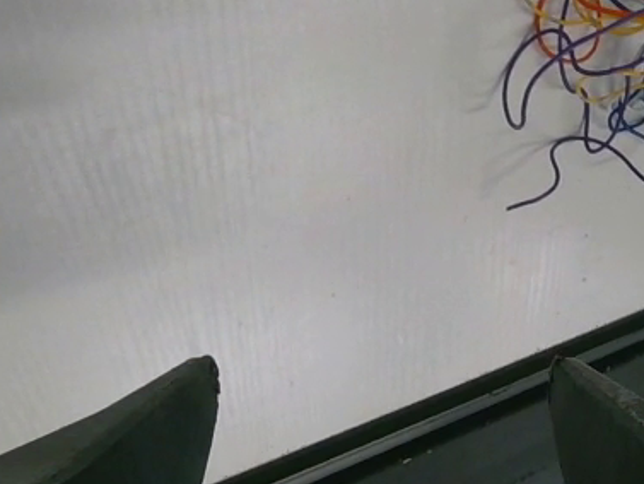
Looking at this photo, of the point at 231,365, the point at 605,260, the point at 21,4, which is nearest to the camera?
the point at 21,4

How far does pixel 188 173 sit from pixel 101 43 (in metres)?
0.048

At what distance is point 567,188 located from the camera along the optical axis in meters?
0.314

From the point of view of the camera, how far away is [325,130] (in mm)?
245

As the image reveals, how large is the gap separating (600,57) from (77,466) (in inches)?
10.72

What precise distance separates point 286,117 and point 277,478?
17.6 centimetres

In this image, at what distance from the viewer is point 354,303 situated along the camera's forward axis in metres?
0.287

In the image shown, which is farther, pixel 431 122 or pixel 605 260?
pixel 605 260

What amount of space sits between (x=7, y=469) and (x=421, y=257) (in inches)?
8.76

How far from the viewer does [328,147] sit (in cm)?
24.9

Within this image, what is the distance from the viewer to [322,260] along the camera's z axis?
0.270 metres

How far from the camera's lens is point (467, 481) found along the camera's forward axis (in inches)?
15.09

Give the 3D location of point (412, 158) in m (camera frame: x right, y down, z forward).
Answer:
(0.036, -0.033, 0.267)

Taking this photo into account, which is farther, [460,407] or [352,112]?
[460,407]

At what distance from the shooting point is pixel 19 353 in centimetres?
23.2

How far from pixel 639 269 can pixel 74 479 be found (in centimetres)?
35.9

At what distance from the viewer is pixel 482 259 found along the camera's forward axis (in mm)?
310

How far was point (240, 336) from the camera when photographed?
26.9 cm

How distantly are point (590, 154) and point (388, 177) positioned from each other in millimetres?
111

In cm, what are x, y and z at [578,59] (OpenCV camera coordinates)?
(10.9, -7.7, 28.0)

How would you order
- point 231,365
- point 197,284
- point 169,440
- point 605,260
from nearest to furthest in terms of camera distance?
point 169,440 < point 197,284 < point 231,365 < point 605,260

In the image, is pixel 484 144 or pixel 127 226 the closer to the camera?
pixel 127 226

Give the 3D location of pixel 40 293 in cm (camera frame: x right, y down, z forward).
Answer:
(-9.1, 1.7, 22.7)
